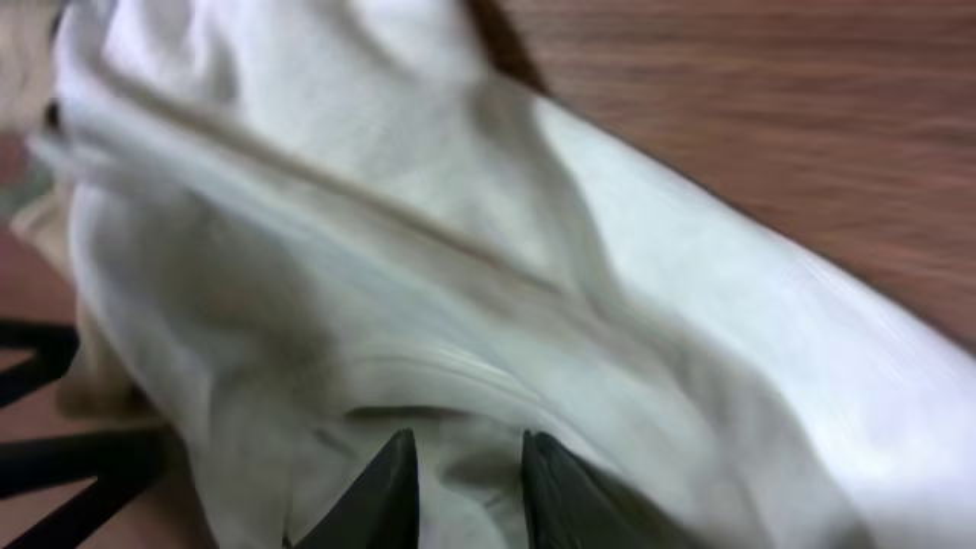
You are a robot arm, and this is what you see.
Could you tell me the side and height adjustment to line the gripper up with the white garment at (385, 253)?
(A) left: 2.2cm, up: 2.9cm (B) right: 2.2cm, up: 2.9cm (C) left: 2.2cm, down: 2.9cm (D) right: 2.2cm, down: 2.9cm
(A)
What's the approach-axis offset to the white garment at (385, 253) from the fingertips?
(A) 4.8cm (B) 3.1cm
(B)
